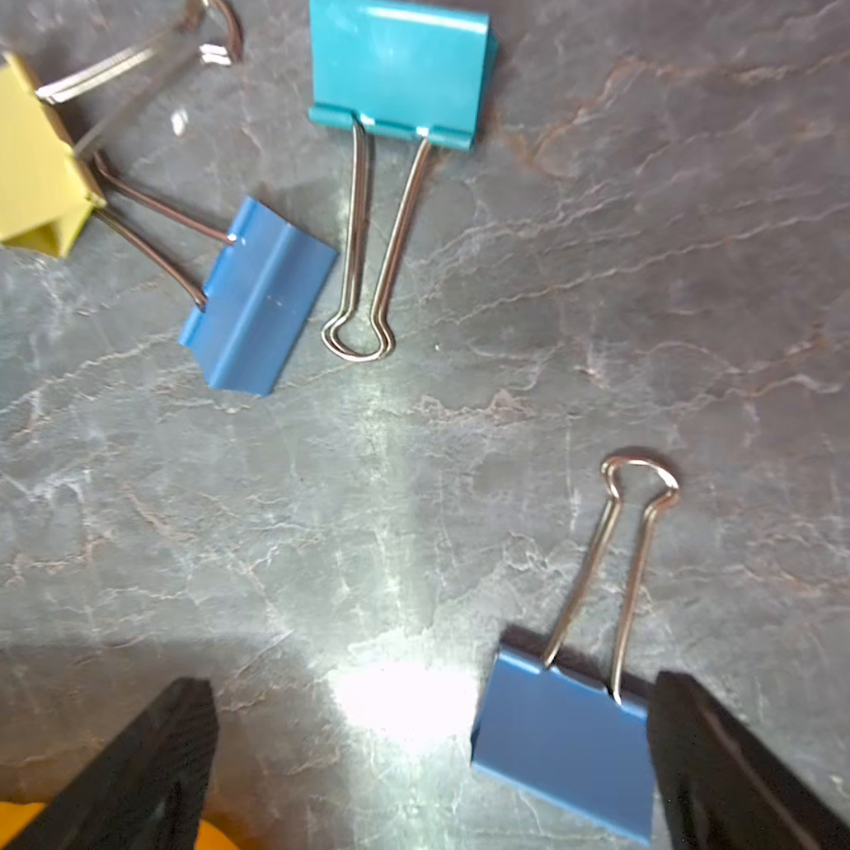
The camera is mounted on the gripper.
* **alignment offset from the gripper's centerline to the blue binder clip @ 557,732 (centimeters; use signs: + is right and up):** 3.9, -6.9
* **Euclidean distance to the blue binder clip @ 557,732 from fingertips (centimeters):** 9.0
